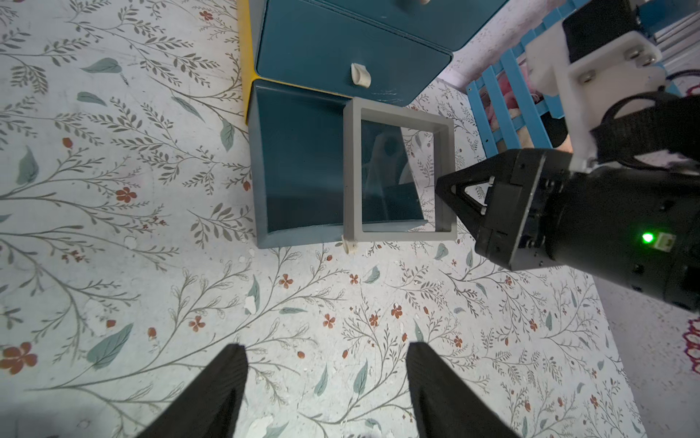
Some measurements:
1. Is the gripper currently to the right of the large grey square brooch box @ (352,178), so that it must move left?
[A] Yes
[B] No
B
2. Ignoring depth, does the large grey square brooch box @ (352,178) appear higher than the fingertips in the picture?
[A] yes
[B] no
A
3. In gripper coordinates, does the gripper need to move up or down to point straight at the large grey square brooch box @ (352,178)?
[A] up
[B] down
A
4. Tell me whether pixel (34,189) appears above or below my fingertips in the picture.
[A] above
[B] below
A
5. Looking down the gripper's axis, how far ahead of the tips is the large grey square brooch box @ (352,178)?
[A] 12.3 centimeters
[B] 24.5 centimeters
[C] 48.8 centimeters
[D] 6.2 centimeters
A
